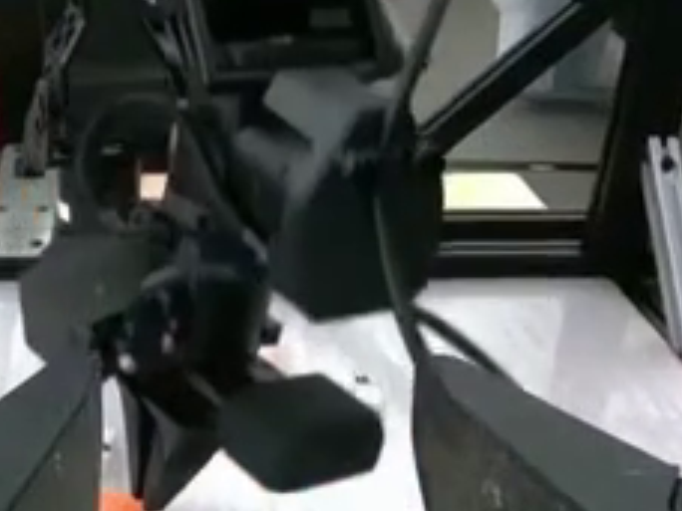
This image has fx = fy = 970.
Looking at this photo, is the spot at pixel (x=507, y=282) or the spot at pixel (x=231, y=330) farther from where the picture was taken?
the spot at pixel (x=507, y=282)
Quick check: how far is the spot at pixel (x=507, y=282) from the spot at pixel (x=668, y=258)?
0.102 m
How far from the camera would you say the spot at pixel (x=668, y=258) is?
0.656 m
